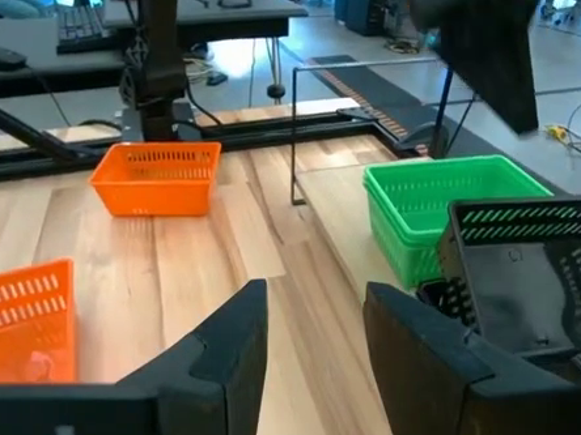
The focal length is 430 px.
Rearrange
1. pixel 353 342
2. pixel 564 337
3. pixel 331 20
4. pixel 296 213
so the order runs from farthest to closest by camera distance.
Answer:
pixel 331 20 > pixel 296 213 > pixel 353 342 > pixel 564 337

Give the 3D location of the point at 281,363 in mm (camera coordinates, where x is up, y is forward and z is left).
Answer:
(-128, 369, 8)

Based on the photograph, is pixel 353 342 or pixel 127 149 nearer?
pixel 353 342

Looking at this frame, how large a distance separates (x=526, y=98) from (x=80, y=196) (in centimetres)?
55.2

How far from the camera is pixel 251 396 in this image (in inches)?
3.07

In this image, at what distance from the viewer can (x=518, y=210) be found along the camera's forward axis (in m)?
0.310

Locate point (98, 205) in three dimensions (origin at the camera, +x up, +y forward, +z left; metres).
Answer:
(0.016, 0.566, 0.260)

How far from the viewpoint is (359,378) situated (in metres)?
0.358

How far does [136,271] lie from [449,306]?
326 millimetres

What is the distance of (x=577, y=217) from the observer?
321 millimetres

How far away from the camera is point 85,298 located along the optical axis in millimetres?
427

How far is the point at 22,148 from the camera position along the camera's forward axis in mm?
664

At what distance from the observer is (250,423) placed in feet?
0.255

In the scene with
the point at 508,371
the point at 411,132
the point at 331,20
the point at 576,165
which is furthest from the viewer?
the point at 331,20

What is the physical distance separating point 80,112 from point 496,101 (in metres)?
0.879

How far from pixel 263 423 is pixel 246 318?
28.1cm

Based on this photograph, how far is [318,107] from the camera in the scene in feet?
2.773

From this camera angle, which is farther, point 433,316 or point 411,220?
point 411,220

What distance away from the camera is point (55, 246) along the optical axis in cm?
49.4

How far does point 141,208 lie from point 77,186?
0.148 metres

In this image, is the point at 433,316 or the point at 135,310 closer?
the point at 433,316

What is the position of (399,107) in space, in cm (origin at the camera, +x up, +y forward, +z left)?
(78.5, 304.1, -77.9)

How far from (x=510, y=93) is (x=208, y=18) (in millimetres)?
870
